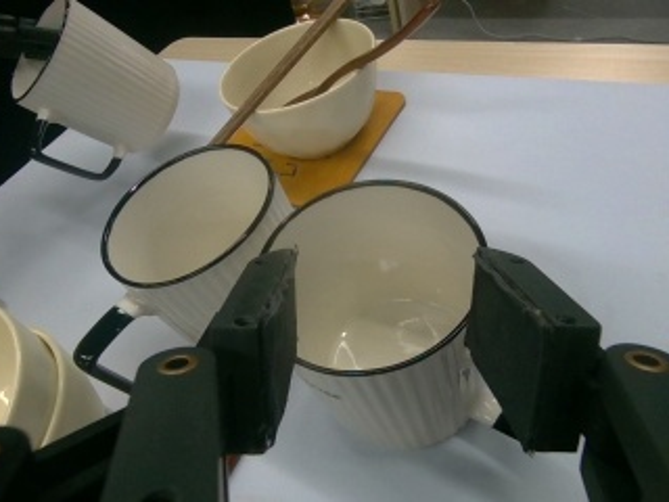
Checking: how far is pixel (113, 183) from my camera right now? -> 0.429m
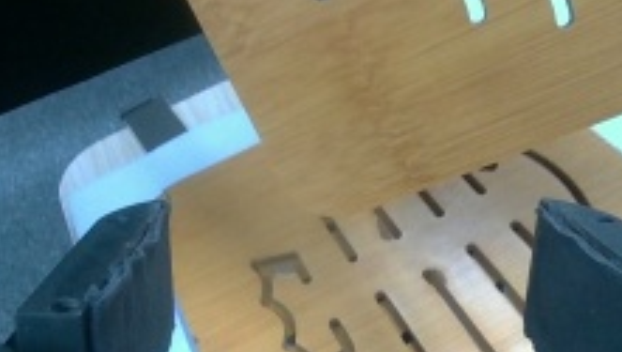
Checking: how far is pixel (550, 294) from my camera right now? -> 0.092m
